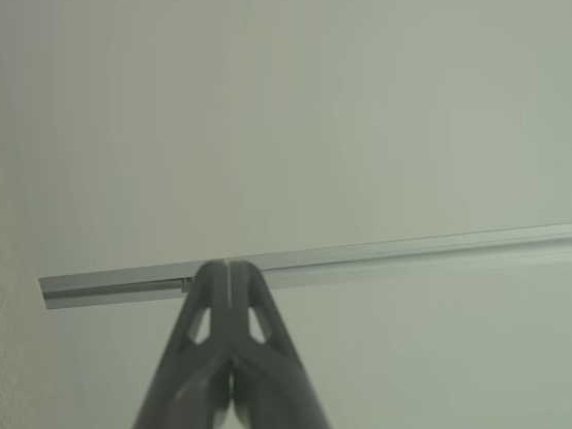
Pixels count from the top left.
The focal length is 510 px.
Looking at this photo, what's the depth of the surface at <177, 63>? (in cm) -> 54.4cm
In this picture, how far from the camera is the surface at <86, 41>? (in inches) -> 20.7in
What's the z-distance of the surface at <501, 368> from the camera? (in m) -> 0.802m
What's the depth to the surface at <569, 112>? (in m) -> 0.647m
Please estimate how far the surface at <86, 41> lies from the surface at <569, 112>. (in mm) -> 573mm
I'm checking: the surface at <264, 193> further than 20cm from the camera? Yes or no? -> Yes
